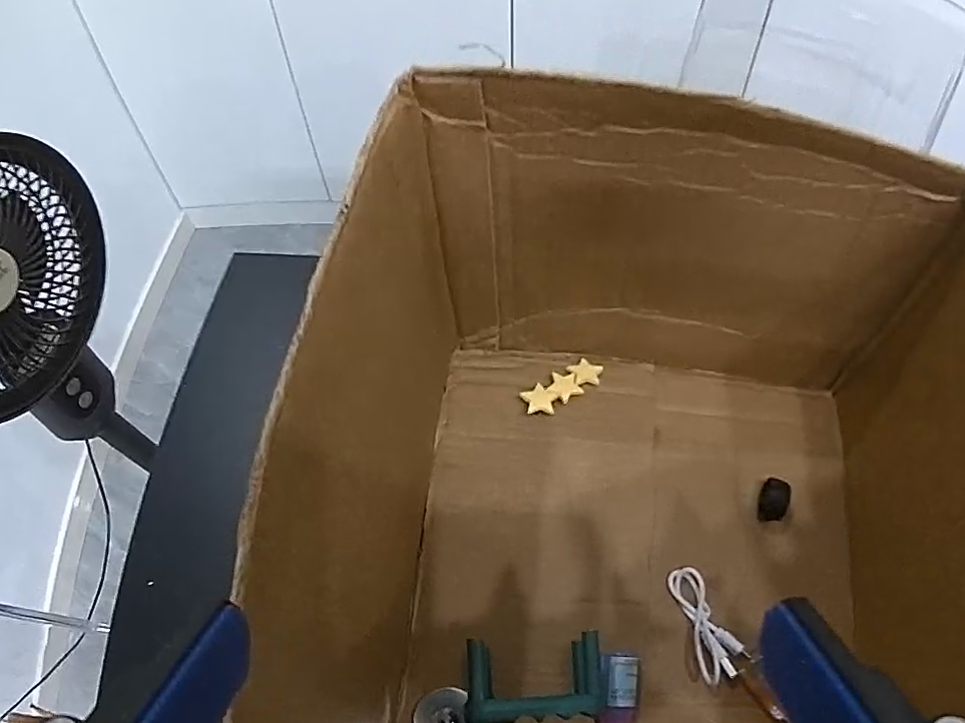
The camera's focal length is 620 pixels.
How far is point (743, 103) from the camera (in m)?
0.201
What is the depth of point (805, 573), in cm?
32.3
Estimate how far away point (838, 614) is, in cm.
31.1
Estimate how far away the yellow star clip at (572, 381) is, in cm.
39.1
